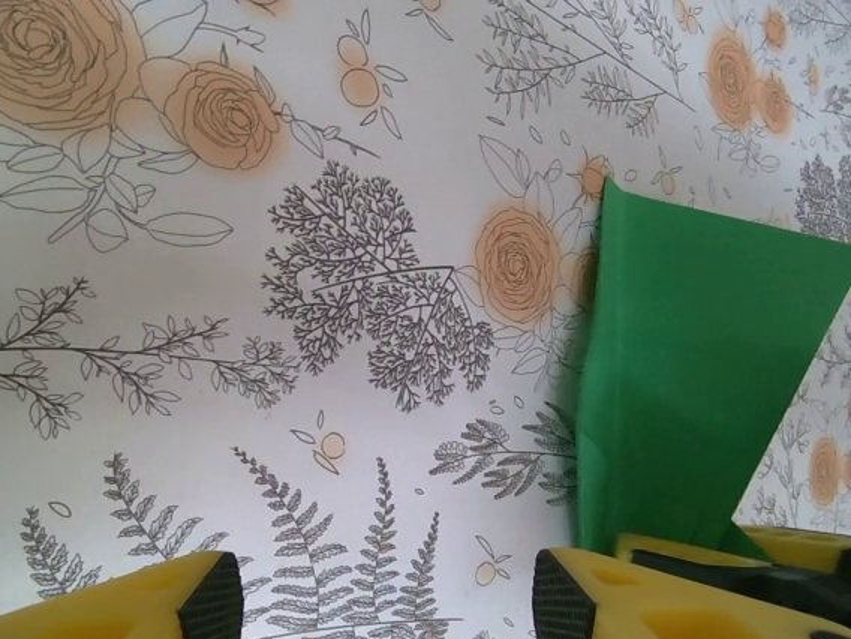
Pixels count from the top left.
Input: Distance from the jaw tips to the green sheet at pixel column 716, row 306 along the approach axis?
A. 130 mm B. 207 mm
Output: A
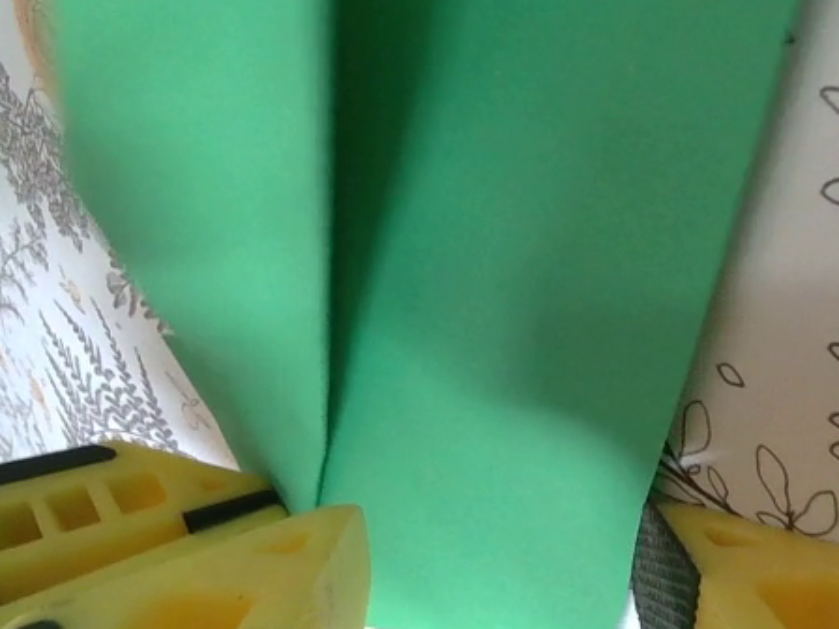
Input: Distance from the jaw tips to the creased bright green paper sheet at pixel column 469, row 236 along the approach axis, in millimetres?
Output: 17 mm
